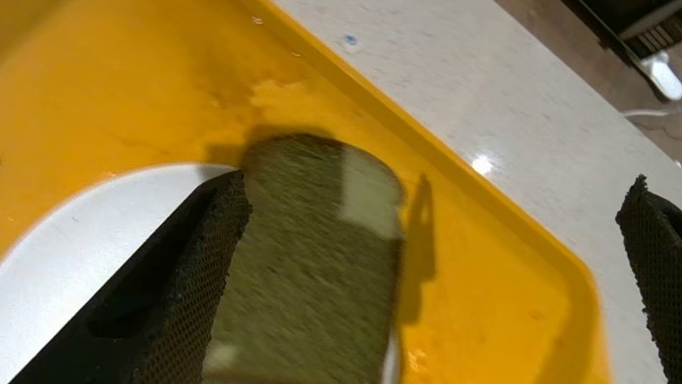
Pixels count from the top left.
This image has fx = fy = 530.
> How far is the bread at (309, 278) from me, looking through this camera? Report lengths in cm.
27 cm.
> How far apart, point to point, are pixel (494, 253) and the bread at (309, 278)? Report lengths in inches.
5 in.
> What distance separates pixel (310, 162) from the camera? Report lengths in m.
0.28 m.
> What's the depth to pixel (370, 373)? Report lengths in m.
0.27 m.
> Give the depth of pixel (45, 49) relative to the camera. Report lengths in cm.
29 cm.
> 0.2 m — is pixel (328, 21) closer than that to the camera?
No.
